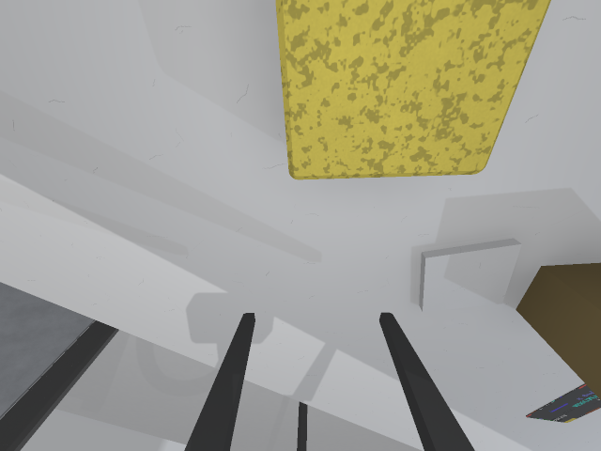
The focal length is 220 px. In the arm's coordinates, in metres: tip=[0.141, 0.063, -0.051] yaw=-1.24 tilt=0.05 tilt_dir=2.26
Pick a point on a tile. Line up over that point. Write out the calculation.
Tile: at (467, 274)
Spot straight below the gripper: (316, 278)
Offset right in the picture ≈ 0.097 m
Offset up in the picture ≈ 0.013 m
Picture right, in the arm's axes = (cos(yaw), sin(yaw)) = (cos(-1.24), sin(-1.24)) = (0.325, -0.946)
Picture up, in the arm's axes = (-sin(yaw), cos(yaw)) = (0.946, 0.325)
Move = offset right × picture right + offset up × picture up = 0.097 × (0.325, -0.946) + 0.013 × (0.946, 0.325) = (0.044, -0.088) m
Target = tip + move = (0.141, 0.063) + (0.044, -0.088) = (0.185, -0.025) m
Length of the move = √(0.044² + (-0.088)²) = 0.098 m
Lined up before moving (within 0.02 m)? 0.098 ≥ 0.02, so no
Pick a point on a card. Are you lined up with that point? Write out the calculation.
Card: at (569, 406)
Spot straight below the gripper: (316, 278)
Offset right in the picture ≈ 0.280 m
Offset up in the picture ≈ -0.178 m
Picture right, in the arm's axes = (cos(yaw), sin(yaw)) = (cos(-1.24), sin(-1.24)) = (0.325, -0.946)
Picture up, in the arm's axes = (-sin(yaw), cos(yaw)) = (0.946, 0.325)
Move = offset right × picture right + offset up × picture up = 0.280 × (0.325, -0.946) + (-0.178) × (0.946, 0.325) = (-0.077, -0.323) m
Target = tip + move = (0.141, 0.063) + (-0.077, -0.323) = (0.064, -0.260) m
Length of the move = √((-0.077)² + (-0.323)²) = 0.332 m
Lined up (within 0.02 m)? 0.332 ≥ 0.02, so no
